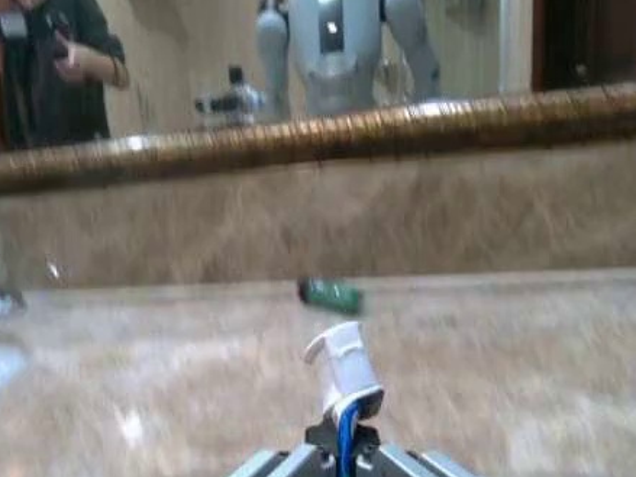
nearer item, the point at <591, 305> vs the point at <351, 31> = The point at <591, 305>.
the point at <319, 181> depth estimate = 678 mm.
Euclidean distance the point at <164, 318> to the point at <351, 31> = 1011 mm.
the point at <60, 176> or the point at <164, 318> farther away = The point at <60, 176>.
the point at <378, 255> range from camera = 675 mm.
